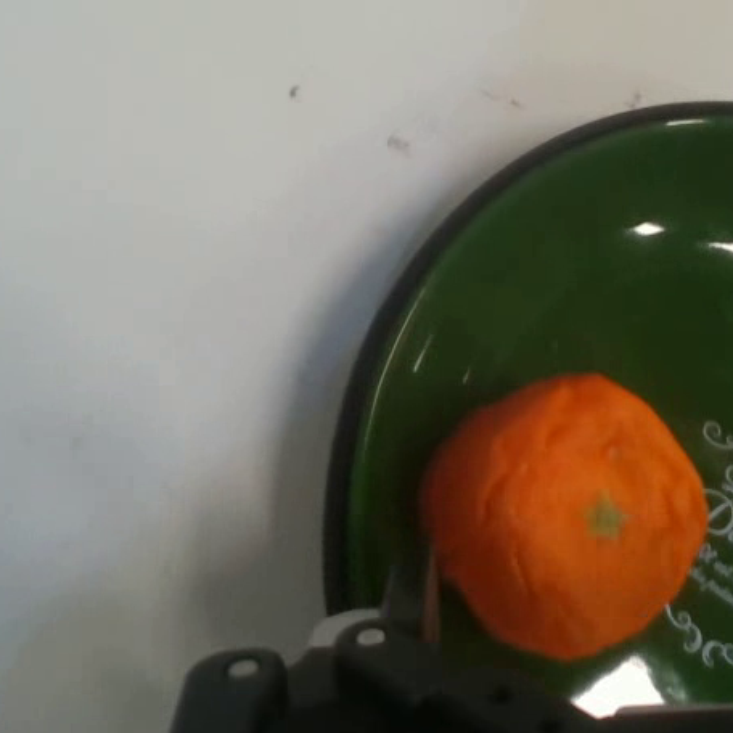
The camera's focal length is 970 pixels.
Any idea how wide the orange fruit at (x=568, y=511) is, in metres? I'd say 0.061 metres.
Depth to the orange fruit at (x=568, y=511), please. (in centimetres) Depth: 20.5 centimetres.
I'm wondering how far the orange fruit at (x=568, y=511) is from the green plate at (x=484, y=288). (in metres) About 0.069 metres, straight-line.
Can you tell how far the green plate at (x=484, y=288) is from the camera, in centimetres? Roughly 24.8 centimetres from the viewpoint.
